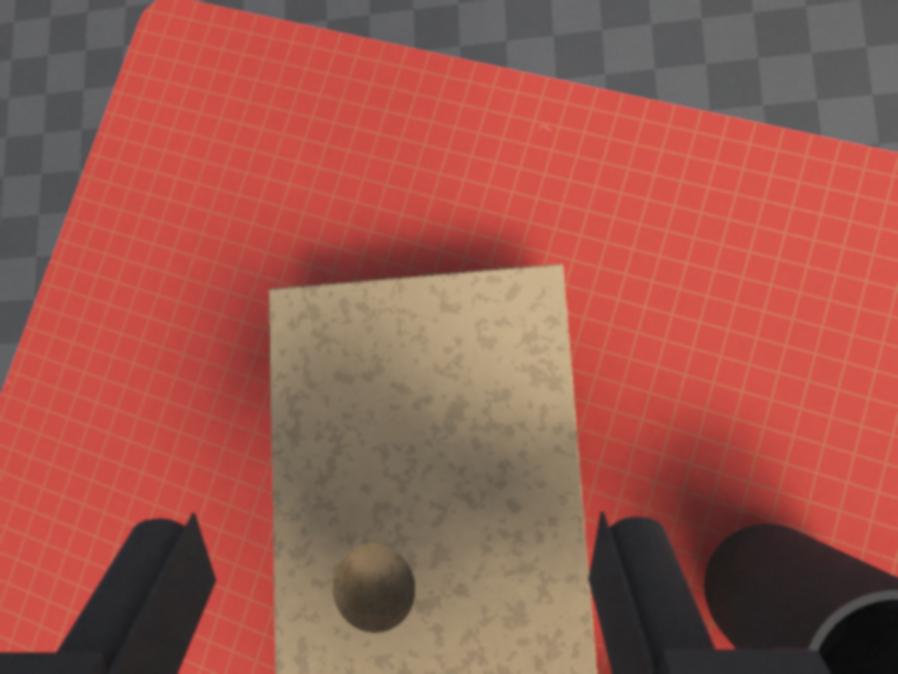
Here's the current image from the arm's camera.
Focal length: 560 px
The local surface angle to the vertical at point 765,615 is 0°.
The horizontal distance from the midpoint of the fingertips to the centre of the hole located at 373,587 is 23 millimeters.
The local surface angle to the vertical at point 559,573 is 90°.
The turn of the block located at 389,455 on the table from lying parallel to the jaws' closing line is 87°.
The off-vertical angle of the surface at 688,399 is 90°.
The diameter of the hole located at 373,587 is 22 millimeters.
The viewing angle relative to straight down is 10°.
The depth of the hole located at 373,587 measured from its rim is 12 millimeters.
